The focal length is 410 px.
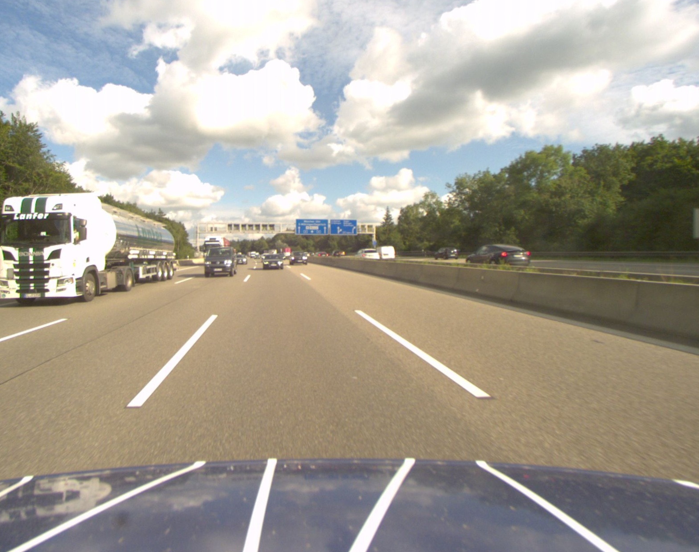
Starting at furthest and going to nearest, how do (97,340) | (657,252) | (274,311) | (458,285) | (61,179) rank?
(61,179) → (657,252) → (458,285) → (274,311) → (97,340)

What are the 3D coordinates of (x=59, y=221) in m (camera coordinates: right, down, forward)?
(-9.19, -1.69, 11.27)

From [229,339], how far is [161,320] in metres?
3.14

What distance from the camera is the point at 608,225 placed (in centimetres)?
4519

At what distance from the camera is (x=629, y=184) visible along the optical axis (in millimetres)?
77105

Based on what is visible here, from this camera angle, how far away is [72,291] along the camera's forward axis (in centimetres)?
1366

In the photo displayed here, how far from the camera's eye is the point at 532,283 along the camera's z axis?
11.4m

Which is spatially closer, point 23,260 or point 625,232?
point 23,260

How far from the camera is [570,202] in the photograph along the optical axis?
50977 mm

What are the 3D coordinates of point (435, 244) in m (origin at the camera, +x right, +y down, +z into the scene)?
(15.27, -6.30, 83.06)

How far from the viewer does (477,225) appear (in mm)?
66399

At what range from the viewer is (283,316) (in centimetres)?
1035

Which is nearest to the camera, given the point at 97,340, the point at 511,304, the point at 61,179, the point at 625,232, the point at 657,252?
the point at 97,340

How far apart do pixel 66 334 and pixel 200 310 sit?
12.6ft

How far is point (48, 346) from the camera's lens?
6.82 meters

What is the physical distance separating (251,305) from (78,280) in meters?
5.66

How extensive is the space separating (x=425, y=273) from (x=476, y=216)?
52.8 metres

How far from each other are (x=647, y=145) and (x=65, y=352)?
92234 mm

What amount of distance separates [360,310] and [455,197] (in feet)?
220

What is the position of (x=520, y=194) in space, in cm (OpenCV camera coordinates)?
(2209, -1120, 5991)

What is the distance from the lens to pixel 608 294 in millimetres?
9092

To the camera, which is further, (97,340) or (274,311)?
(274,311)

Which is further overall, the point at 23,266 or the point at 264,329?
the point at 23,266
